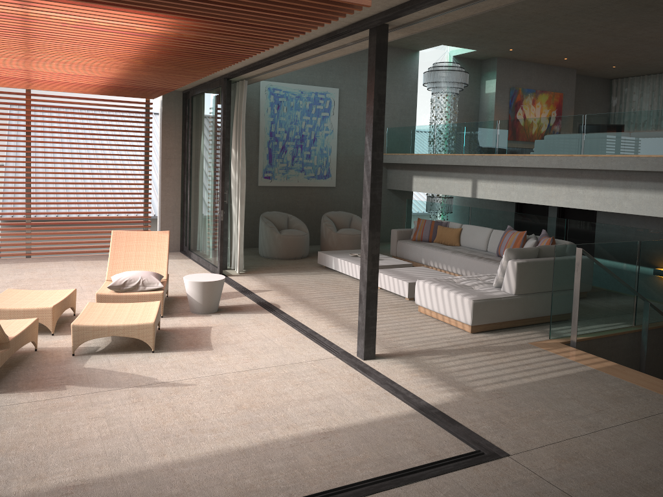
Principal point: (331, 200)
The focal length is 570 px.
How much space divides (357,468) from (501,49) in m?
10.8

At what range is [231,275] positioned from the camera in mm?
8587

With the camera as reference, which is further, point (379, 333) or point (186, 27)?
point (379, 333)

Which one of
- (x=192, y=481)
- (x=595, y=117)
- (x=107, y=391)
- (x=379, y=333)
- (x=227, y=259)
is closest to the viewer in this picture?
(x=192, y=481)

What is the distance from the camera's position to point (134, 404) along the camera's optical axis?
407cm

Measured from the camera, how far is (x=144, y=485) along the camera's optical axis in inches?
121

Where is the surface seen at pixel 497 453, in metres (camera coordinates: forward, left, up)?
(3.51, -1.02, -1.55)

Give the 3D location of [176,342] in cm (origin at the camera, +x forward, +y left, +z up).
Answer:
(545, 148, -136)

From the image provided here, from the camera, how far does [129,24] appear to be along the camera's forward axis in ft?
14.7

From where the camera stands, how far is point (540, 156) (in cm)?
848

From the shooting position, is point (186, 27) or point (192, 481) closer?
point (192, 481)

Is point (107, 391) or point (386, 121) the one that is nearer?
point (107, 391)

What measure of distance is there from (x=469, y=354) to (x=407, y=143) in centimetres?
700

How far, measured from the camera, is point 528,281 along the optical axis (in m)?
6.26

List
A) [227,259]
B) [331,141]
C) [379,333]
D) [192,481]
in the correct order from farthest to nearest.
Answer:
[331,141], [227,259], [379,333], [192,481]

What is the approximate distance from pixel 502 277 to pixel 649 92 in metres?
11.2

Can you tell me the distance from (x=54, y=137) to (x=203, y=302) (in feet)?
16.5

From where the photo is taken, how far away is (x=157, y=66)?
6526mm

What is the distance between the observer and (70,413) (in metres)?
3.90

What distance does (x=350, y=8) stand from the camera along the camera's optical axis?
374cm

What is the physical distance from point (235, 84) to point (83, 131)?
9.27m

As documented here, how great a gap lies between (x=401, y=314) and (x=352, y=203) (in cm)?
580

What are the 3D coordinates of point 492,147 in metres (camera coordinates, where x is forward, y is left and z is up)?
(9.66, -2.72, 0.89)
